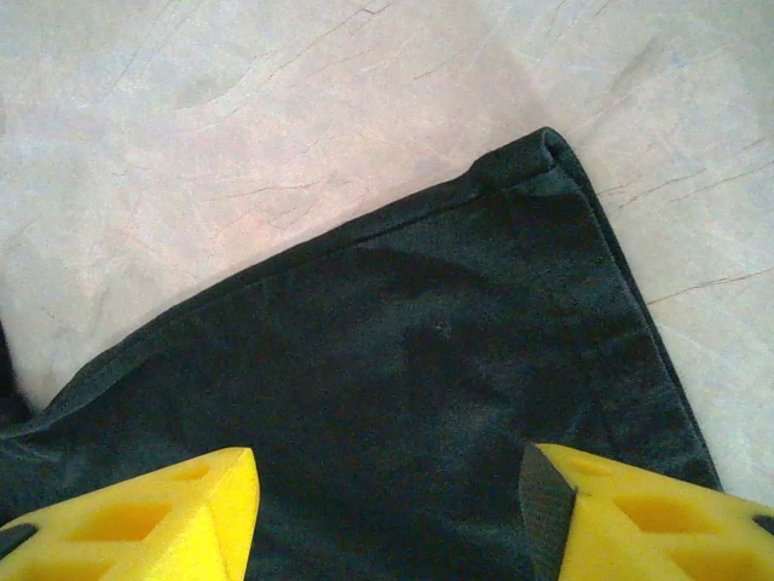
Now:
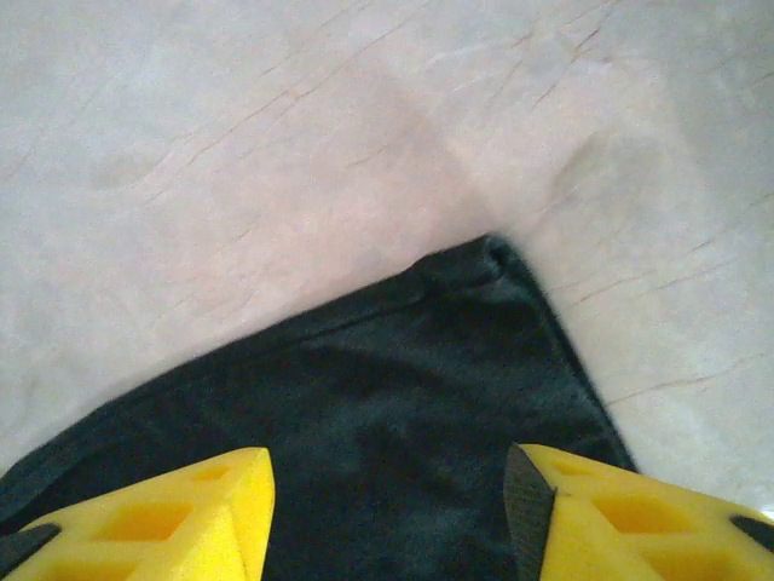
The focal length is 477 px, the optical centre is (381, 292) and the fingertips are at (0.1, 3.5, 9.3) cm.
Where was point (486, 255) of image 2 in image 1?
[541, 146]
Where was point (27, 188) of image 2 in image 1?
[116, 107]
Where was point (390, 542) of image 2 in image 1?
[426, 443]
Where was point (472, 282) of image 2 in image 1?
[525, 176]
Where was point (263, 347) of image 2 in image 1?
[321, 249]
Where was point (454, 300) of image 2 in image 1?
[506, 196]
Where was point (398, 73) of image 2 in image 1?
out of view
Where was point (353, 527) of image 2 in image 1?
[392, 427]
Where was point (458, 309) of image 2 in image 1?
[511, 204]
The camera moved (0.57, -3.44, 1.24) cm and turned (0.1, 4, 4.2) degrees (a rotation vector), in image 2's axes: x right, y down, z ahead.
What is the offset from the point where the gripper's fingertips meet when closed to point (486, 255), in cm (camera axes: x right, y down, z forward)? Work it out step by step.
Match in image 1: (541, 146)
Lens distortion: small
With the camera's turn undone = (541, 146) rotated by (-0.1, -4, -4.2) degrees = (494, 140)
Parallax in y = 140 - 255 = -115 px
Pixels from centre = 140 - 292 = -152 px
Depth = (focal length × move down - pixels from centre × move ahead) / parallax = (477 × (-3.44) - (-152) × 1.24) / (-115) = (-1640.88 - (-188.48)) / (-115) = -1452.4 / (-115) = 12.6 cm
Right of the camera = (x - centre x) × depth / focal length = (486 - 381) × 12.6 / 477 = 2.8 cm
Down from the camera = (y - centre y) × depth / focal length = (255 - 292) × 12.6 / 477 = -1.0 cm
Offset = (right, down, depth) - fingertips = (2.8, -1.0, 12.6) - (0.1, 3.5, 9.3) = (2.7, -4.5, 3.3) cm
Is that point where the fingertips would close? no
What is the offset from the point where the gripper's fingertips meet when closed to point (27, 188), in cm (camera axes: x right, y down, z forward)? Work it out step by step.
Match in image 1: (116, 107)
Lens distortion: small
With the camera's turn undone = (116, 107) rotated by (-0.1, -4, -4.2) degrees = (57, 122)
Parallax in y = 122 - 188 = -66 px
Pixels from centre = 122 - 292 = -170 px
Depth = (focal length × move down - pixels from centre × move ahead) / parallax = (477 × (-3.44) - (-170) × 1.24) / (-66) = (-1640.88 - (-210.8)) / (-66) = -1430.08 / (-66) = 21.7 cm
Right of the camera ≈ -16.3 cm
Down from the camera ≈ -4.8 cm
Offset = (right, down, depth) - fingertips = (-16.3, -4.8, 21.7) - (0.1, 3.5, 9.3) = (-16.4, -8.3, 12.4) cm
Is that point where the fingertips would close? no
